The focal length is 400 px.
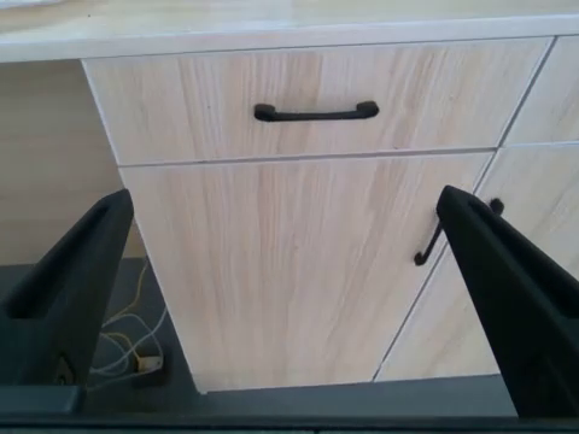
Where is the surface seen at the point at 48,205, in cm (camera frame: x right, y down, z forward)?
(-70.8, -3.3, 111.4)

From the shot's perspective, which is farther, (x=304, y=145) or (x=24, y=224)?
(x=24, y=224)

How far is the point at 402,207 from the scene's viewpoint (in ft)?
1.98

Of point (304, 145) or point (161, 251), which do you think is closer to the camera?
point (304, 145)

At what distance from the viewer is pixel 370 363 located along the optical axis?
1042 millimetres

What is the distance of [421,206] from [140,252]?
38.77 inches

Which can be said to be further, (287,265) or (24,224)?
(24,224)

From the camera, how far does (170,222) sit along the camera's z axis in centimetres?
55.2

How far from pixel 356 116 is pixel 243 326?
0.50 metres

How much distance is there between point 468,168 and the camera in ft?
1.83

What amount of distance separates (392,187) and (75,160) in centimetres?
84.0

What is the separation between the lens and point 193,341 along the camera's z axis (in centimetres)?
79.9

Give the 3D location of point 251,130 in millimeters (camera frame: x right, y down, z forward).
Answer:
(-43, -96, 443)

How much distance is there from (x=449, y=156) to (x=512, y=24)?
16.9 centimetres

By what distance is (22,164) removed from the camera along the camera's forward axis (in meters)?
0.99

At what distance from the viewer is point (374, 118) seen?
460 millimetres

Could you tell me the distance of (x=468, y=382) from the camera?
1.11 m
